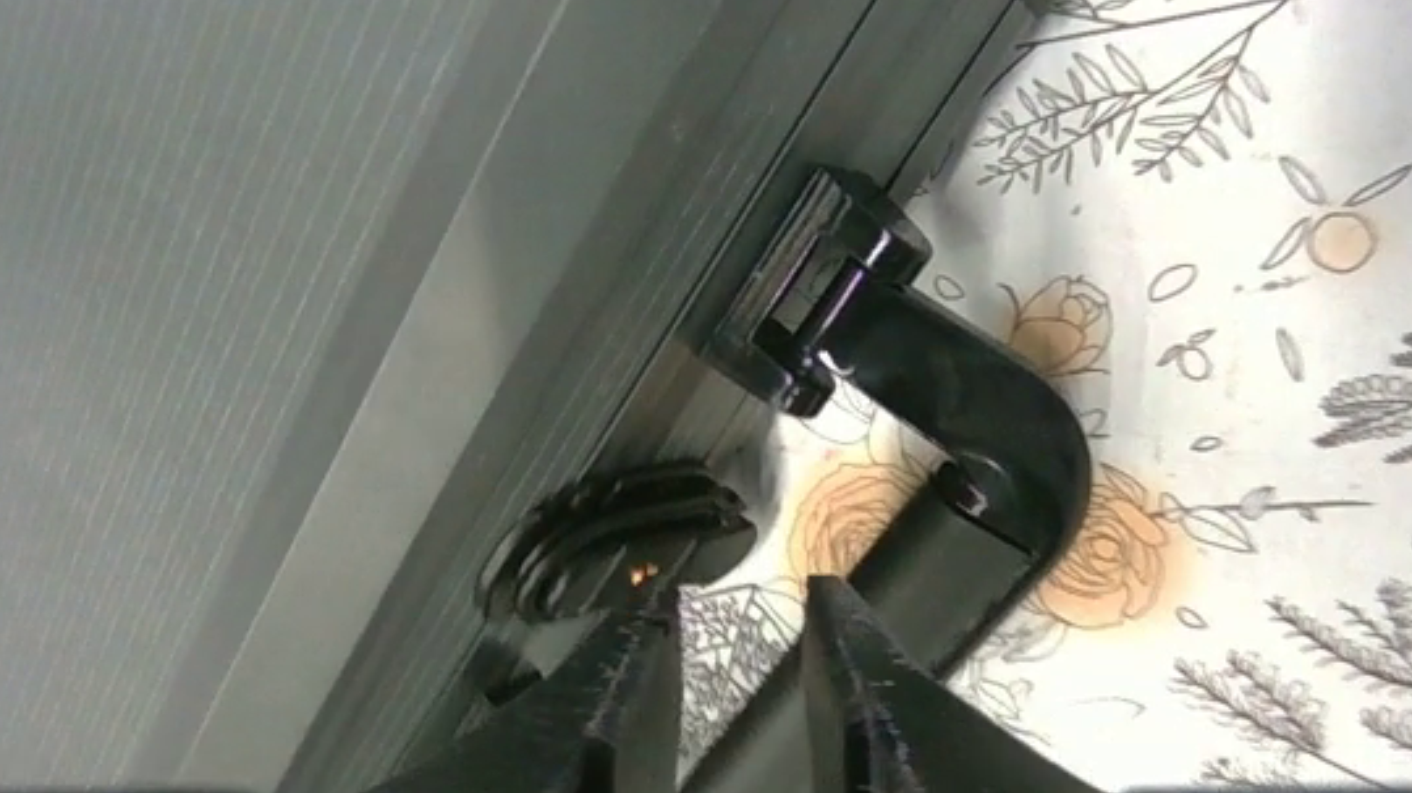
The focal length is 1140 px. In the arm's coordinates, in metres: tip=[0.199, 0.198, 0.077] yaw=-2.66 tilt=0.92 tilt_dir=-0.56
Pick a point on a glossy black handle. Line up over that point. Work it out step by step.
Glossy black handle: at (978, 535)
Going straight down, the gripper lands at: (915, 540)
Error right in the image ≈ 0.010 m
Error up in the image ≈ 0.002 m
Image right, in the arm's axes = (cos(yaw), sin(yaw)) = (cos(-2.66), sin(-2.66)) = (-0.886, -0.463)
Image up, in the arm's axes = (-sin(yaw), cos(yaw)) = (0.463, -0.886)
Move = error right · image right + error up · image up = 0.010 · (-0.886, -0.463) + 0.002 · (0.463, -0.886) = (-0.008, -0.006) m
Target = tip + move = (0.199, 0.198) + (-0.008, -0.006) = (0.191, 0.192) m
Distance to move = √((-0.008)² + (-0.006)²) = 0.010 m
Lined up before moving (within 0.02 m)? 0.010 < 0.02, so yes
